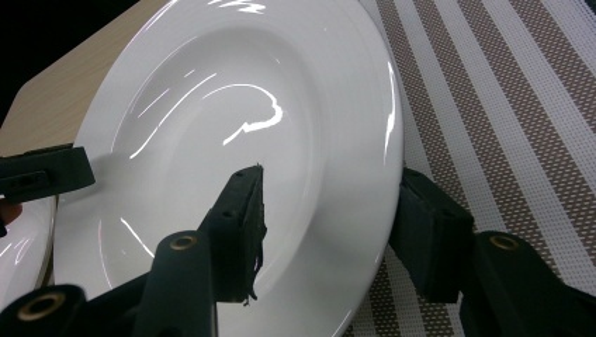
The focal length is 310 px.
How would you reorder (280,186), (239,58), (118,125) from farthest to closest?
1. (118,125)
2. (239,58)
3. (280,186)

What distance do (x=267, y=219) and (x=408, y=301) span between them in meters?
0.078

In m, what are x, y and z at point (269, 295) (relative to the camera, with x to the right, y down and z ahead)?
(-0.009, 0.040, 0.095)

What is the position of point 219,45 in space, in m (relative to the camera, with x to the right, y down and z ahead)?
(-0.044, -0.070, 0.173)

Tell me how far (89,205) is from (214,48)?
12.1cm

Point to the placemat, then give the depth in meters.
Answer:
(506, 90), 0.159 meters

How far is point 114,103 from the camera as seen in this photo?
199mm

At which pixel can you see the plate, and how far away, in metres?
[245,106], 0.172 metres

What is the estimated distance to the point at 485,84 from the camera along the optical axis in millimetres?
166

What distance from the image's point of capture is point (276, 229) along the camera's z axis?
13.0 cm

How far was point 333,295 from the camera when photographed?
0.083 meters

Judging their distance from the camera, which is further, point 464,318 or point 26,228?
point 26,228

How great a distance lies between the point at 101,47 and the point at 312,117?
504 mm

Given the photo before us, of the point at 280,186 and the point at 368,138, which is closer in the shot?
the point at 368,138

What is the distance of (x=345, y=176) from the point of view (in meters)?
0.091

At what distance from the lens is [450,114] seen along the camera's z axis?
0.169m

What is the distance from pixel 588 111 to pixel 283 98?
14.1 cm

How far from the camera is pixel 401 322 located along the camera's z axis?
143 mm

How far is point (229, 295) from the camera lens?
0.243 ft
